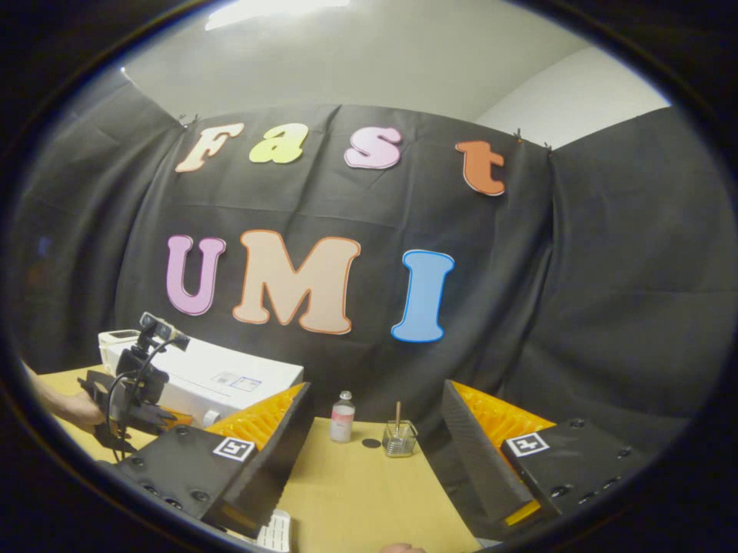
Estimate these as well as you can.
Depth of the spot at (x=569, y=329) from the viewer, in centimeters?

55.0 centimeters

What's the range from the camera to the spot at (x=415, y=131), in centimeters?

78.5 centimeters

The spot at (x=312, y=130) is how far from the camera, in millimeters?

775 millimeters

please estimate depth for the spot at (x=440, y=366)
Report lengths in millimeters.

708 millimeters

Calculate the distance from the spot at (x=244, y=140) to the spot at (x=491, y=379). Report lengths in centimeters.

139.9 centimeters

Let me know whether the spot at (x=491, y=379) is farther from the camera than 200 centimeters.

No

